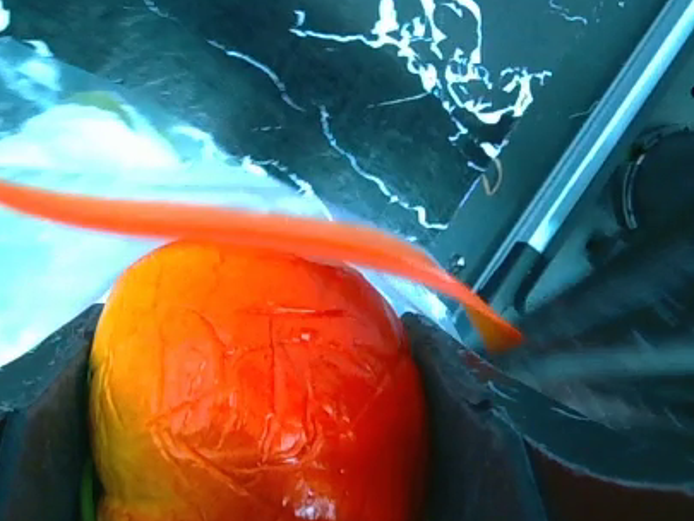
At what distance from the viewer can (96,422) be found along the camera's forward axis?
0.341 feet

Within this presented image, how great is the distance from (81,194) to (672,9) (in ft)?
1.056

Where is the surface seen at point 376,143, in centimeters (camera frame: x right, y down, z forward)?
(1.4, -5.8, 32.9)

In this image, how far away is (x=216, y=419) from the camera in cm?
9.6

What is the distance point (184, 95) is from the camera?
11.66 inches

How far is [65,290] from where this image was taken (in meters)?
0.279

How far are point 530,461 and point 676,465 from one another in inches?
0.57

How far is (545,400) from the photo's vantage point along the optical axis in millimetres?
99

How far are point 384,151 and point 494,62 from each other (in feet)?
0.241

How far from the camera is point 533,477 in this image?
0.077 m

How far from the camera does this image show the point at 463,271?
0.355 metres

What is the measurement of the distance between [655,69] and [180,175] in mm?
258

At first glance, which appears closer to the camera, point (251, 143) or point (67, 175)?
point (67, 175)

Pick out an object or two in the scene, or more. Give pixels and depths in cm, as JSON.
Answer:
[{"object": "orange-red round toy fruit", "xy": [257, 451], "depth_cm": 9.5}]

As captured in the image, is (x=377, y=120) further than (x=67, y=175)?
Yes

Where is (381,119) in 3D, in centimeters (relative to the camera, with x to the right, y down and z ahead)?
(1.6, -6.9, 32.8)

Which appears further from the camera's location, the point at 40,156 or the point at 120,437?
the point at 40,156

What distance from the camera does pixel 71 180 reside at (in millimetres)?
286
